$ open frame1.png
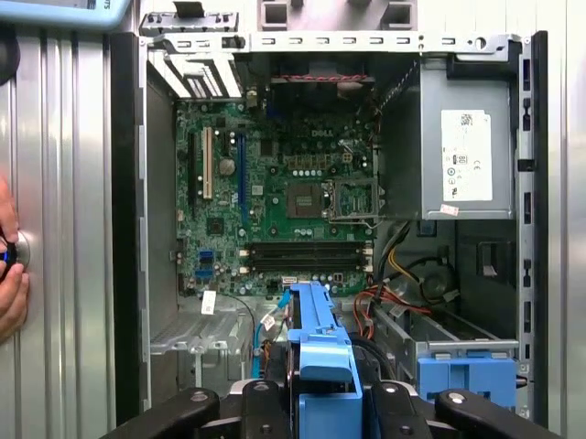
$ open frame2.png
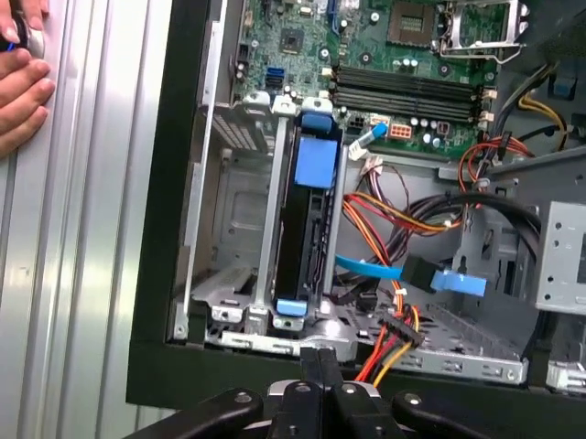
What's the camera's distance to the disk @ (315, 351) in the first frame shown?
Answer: 0.126 m.
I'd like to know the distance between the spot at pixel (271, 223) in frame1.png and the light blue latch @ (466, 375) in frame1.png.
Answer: 0.261 m.
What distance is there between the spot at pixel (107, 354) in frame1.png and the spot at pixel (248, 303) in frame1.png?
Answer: 0.198 m.
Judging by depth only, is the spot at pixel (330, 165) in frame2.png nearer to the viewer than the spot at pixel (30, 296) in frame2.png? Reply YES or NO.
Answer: YES.
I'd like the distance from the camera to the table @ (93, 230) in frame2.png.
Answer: 0.364 m.
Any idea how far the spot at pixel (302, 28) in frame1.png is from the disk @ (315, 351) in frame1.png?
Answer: 0.441 m.
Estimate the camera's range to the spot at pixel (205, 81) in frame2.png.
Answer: 0.193 m.
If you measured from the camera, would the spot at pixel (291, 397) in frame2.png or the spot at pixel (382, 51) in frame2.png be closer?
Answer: The spot at pixel (291, 397) in frame2.png.
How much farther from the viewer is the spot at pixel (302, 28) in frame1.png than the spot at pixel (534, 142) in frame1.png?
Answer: 0.155 m.
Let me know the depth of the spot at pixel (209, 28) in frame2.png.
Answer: 0.190 m.
